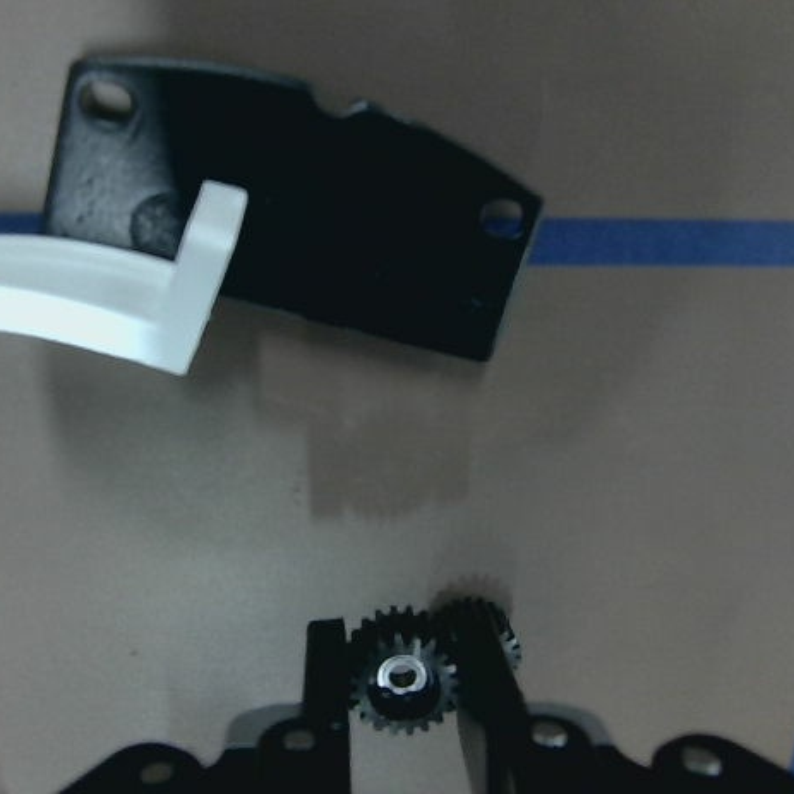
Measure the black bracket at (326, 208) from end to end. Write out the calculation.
Actual size ≈ 8.8 cm
Edge pixels: (61, 122), (516, 270)
Apparent size = sqrt((516 - 61)^2 + (270 - 122)^2) = 478 px
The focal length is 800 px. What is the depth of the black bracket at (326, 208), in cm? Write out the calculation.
Depth = focal length * actual size / apparent size = 800 * 8.8 / 478 = 14.7 cm
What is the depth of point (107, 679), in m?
0.19
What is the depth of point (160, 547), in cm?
18.1
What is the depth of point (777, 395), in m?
0.18
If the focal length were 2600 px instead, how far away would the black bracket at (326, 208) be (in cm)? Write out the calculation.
Depth = focal length * actual size / apparent size = 2600 * 8.8 / 478 = 47.9 cm
